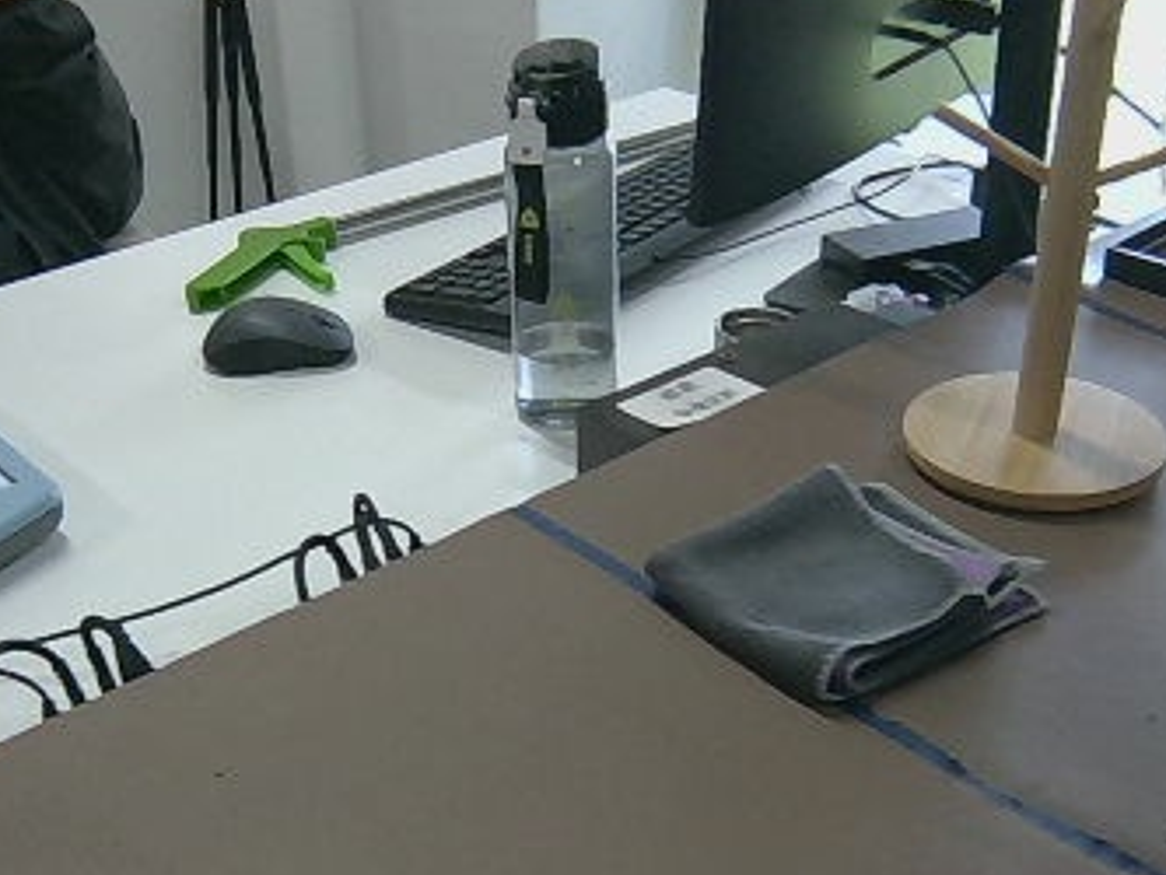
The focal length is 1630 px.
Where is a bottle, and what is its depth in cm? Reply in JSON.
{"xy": [561, 152], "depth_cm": 97.2}
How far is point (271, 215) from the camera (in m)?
1.406
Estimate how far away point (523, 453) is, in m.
1.047
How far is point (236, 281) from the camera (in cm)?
126.8
